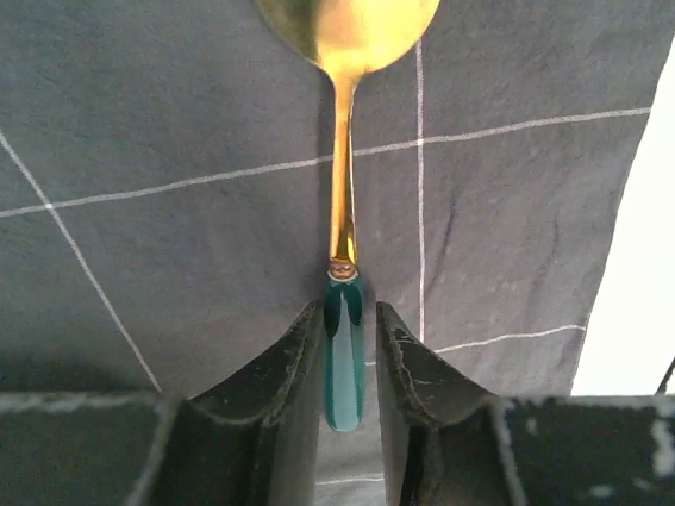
Prompt: Any idea how far the surface at (67,351) is from the surface at (51,157)? Reply in plain English.
Response: Approximately 6.9 cm.

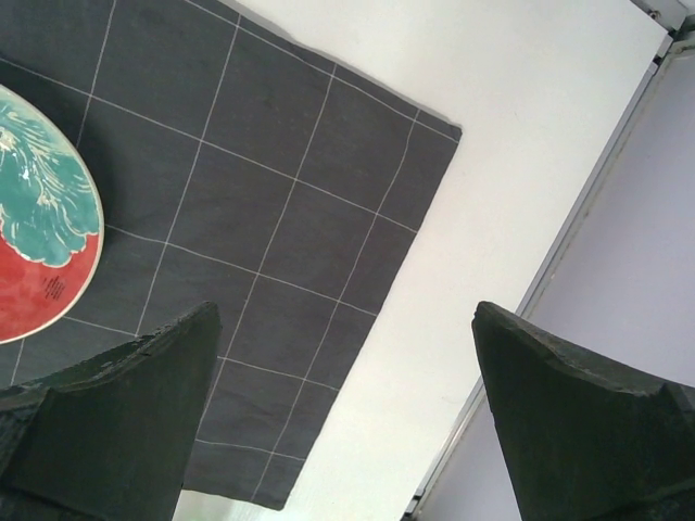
Prompt: Any idea how far the surface at (657,232) is from the surface at (592,201)? Reply in plain English.
Response: Approximately 8.0 cm.

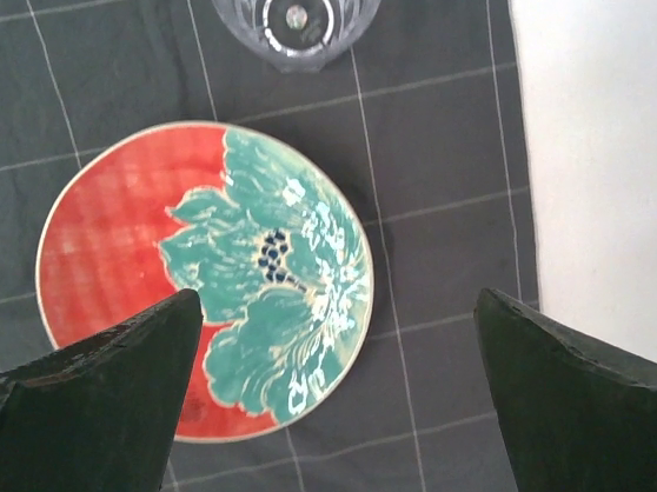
Prompt: Any idea how far the surface at (95,326) is from the surface at (630,48)? Reply in plain English.
Response: Approximately 42.0 cm.

